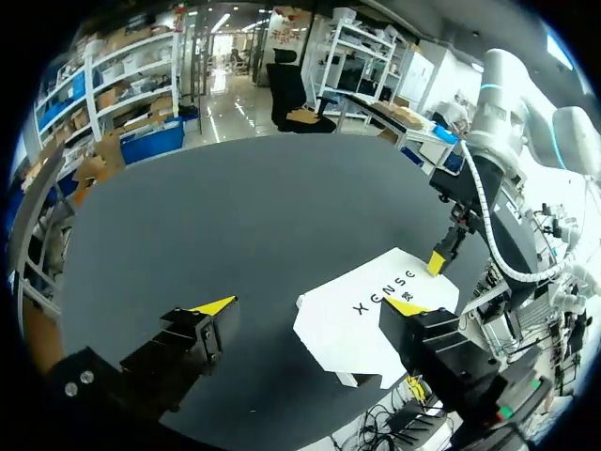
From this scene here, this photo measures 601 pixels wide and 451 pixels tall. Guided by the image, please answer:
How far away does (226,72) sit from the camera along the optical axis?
319.5 centimetres

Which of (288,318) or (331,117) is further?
(331,117)

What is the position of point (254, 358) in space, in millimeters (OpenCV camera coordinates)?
(-71, 166, 216)

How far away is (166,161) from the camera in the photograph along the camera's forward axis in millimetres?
422

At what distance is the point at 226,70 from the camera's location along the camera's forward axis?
10.355 feet

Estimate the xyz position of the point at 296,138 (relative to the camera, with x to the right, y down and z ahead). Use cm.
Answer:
(-4.2, -30.8, 59.8)

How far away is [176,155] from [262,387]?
0.585 meters

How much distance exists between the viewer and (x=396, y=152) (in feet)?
2.378

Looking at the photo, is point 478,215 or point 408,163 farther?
point 408,163

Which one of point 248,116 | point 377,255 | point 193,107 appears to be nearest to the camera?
point 377,255

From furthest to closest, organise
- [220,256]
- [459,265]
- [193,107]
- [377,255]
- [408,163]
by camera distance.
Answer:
[193,107], [408,163], [459,265], [377,255], [220,256]

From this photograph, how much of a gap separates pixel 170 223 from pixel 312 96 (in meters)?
3.095

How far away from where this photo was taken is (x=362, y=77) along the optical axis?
7.553 feet

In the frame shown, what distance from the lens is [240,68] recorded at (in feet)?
10.540

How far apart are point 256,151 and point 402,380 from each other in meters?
0.616

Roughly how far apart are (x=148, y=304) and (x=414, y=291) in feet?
1.281

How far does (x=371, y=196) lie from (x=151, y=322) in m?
0.530

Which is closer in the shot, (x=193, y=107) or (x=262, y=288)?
(x=262, y=288)

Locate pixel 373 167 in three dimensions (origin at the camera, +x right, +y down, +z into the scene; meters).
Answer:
(0.203, -0.205, 0.581)

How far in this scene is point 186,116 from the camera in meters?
1.714

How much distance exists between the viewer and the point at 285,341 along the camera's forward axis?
24.0 cm

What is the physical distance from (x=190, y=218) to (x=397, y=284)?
1.220 feet

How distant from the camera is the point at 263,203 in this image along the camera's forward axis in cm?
39.0
